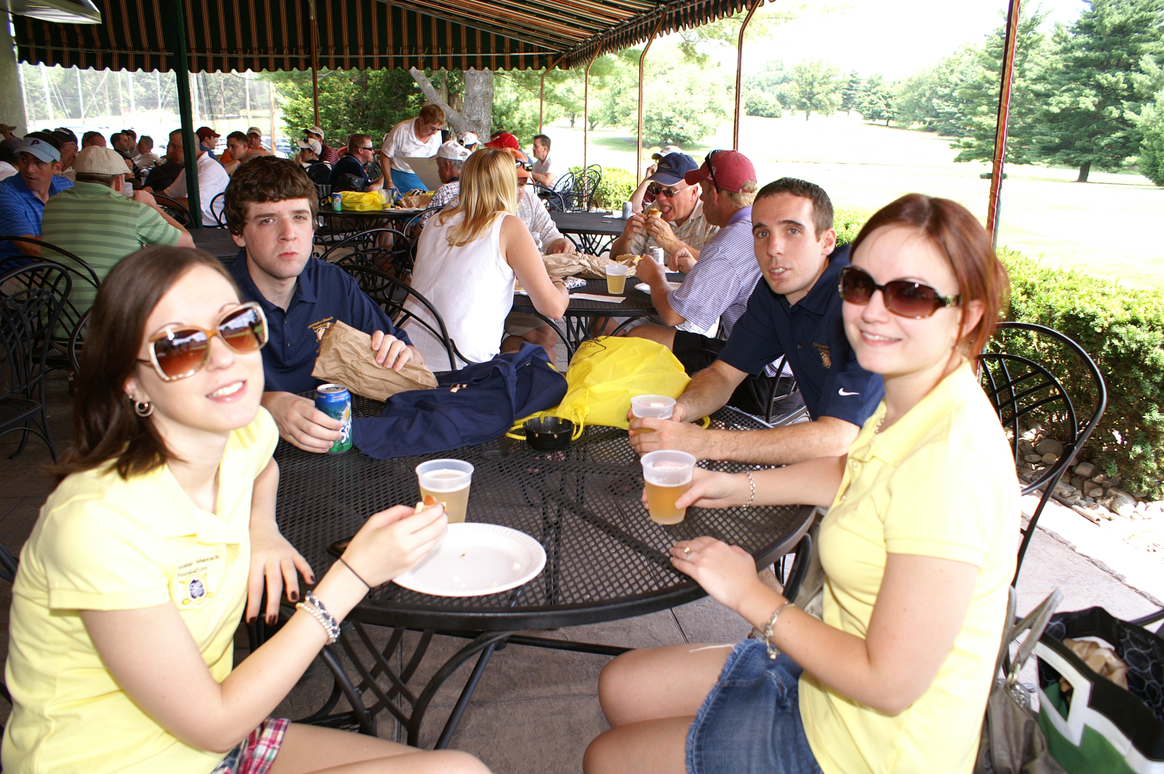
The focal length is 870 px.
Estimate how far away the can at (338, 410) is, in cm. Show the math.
Edge pixels: (332, 383), (334, 452)
Real span: about 13.2 cm
Span in pixels = sqrt((334 - 332)^2 + (452 - 383)^2) = 69 px
Depth = focal length * real span / span in pixels = 870 * 13.2 / 69 = 166.4 cm
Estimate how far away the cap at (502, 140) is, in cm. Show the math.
Edge pixels: (484, 143), (519, 144)
Real span: about 26.5 cm
Span in pixels = sqrt((519 - 484)^2 + (144 - 143)^2) = 35 px
Depth = focal length * real span / span in pixels = 870 * 26.5 / 35 = 658.7 cm
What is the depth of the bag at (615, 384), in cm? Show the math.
Edge pixels: (565, 379), (690, 379)
Real span: about 27.5 cm
Span in pixels = 690 - 565 = 125 px
Depth = focal length * real span / span in pixels = 870 * 27.5 / 125 = 191.4 cm
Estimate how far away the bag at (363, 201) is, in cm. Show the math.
Edge pixels: (342, 201), (384, 201)
Real span: about 31.1 cm
Span in pixels = 384 - 342 = 42 px
Depth = focal length * real span / span in pixels = 870 * 31.1 / 42 = 644.2 cm
